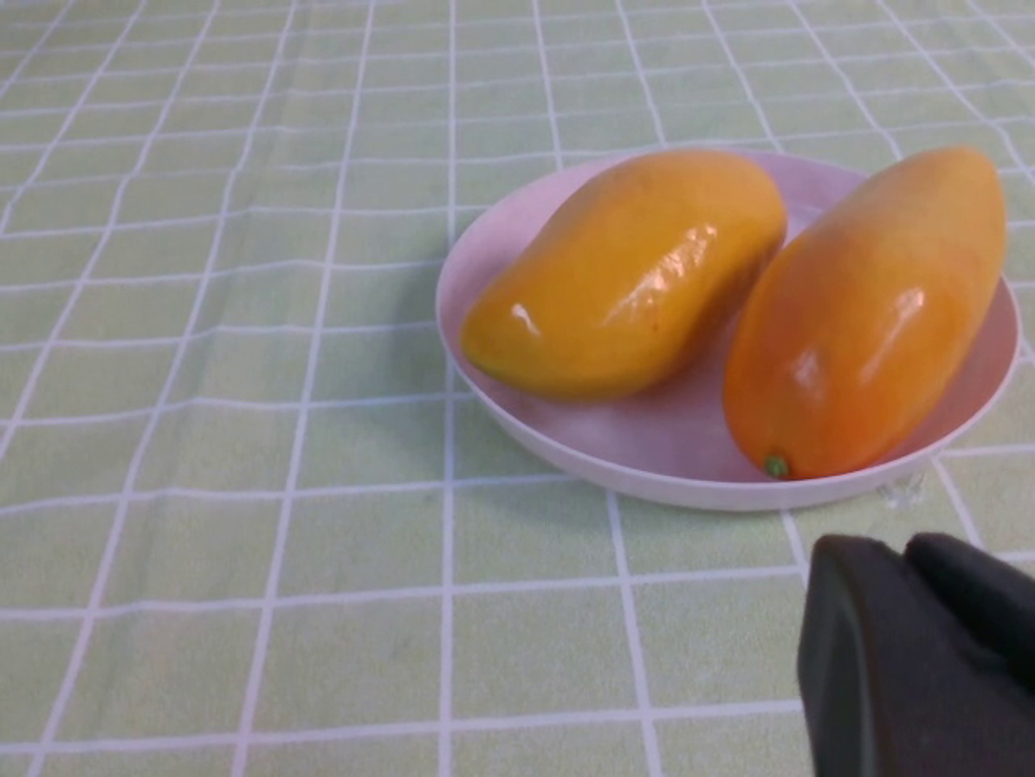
The gripper's maximum opening is 4 inches. Is the mango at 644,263 narrow enough to go between the fingers? Answer: Yes
With respect to the image's vertical axis, is the mango displaced down or up from the pink plate at 659,445? Answer: up
